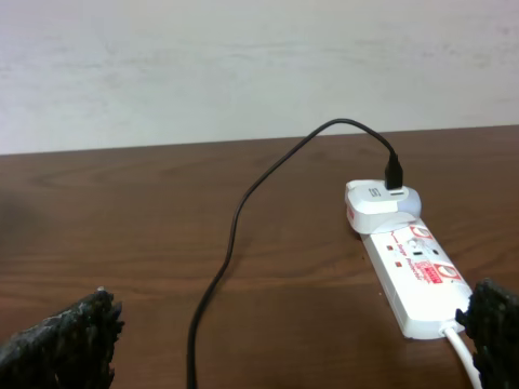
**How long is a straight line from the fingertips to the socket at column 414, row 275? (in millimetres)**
235 millimetres

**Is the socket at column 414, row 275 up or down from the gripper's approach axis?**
down

